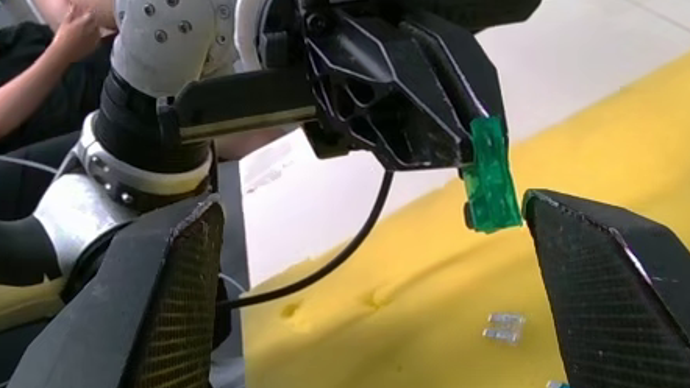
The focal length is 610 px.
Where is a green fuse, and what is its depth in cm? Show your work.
Position in the image: (492, 209)
Edges: (474, 120), (496, 230)
Span in pixels = sqrt((496 - 474)^2 + (230 - 120)^2) = 112 px
Physical span: about 1.9 cm
Depth = focal length * physical span / span in pixels = 610 * 1.9 / 112 = 10.3 cm
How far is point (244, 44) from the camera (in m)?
0.193
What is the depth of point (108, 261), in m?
0.075
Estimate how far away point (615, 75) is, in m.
0.472
